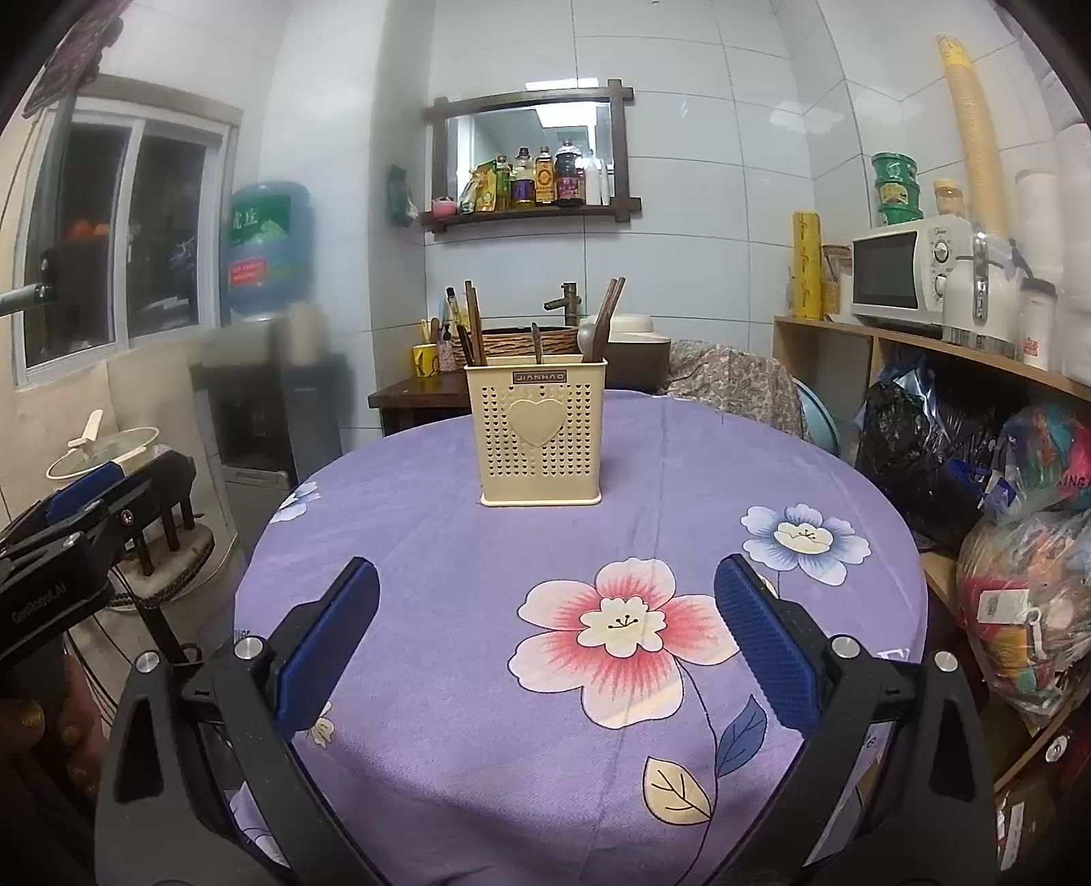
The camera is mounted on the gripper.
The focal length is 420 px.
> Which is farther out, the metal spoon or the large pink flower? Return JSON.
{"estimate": "metal spoon"}
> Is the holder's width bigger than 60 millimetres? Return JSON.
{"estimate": true}
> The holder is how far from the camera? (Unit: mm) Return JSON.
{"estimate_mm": 429}
